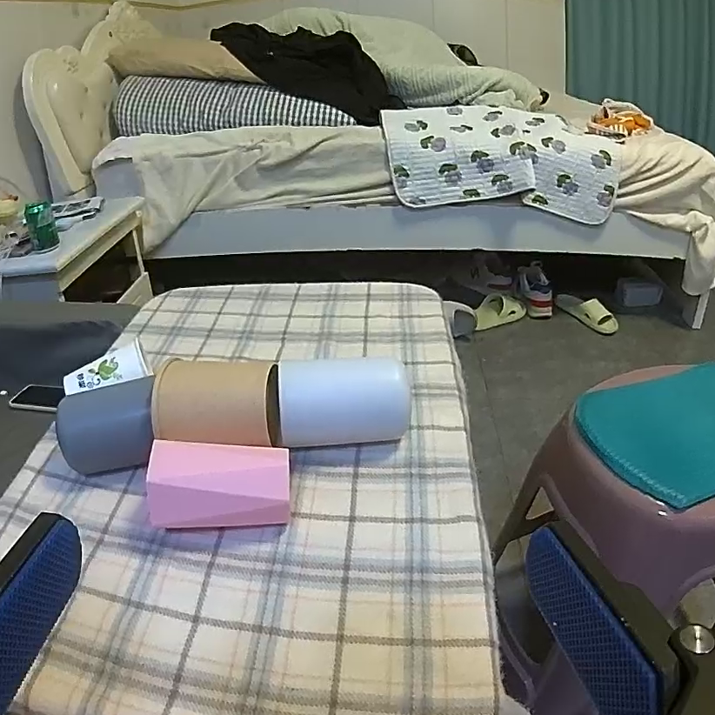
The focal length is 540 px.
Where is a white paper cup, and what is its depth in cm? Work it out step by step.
Location: (328, 398)
Opposite edges: (279, 404), (410, 399)
Apparent span = sqrt((410 - 279)^2 + (404 - 399)^2) = 131 px
Physical span: about 10.1 cm
Depth = focal length * physical span / apparent span = 540 * 10.1 / 131 = 41.6 cm
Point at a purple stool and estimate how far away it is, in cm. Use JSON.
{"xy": [656, 548], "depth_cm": 40.3}
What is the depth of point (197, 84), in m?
1.565
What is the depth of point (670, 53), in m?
2.168
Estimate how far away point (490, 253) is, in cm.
173.4
